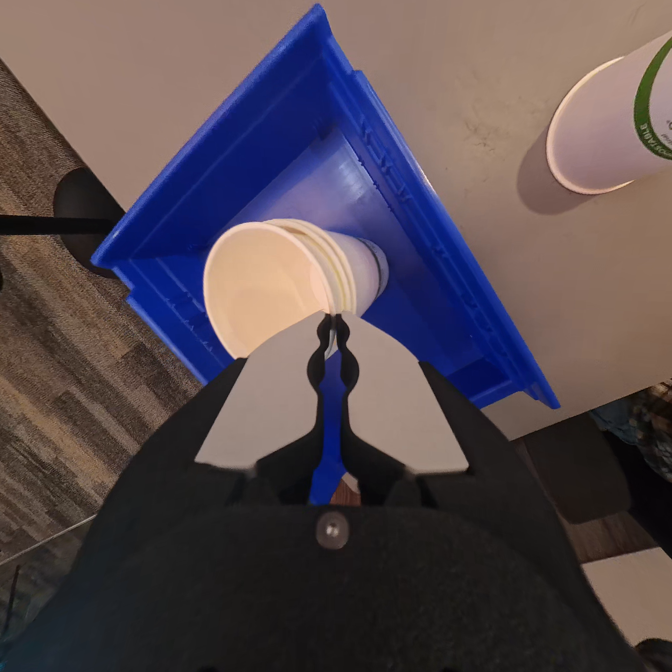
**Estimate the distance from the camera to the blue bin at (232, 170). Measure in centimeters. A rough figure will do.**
Approx. 21 cm.

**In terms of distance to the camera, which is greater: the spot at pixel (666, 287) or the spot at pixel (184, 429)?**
The spot at pixel (666, 287).

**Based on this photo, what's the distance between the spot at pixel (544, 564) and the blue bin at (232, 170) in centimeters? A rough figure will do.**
Approx. 26 cm.

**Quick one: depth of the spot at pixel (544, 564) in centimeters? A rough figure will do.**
Approx. 5 cm.

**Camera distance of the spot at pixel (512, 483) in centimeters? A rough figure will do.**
Approx. 6 cm.

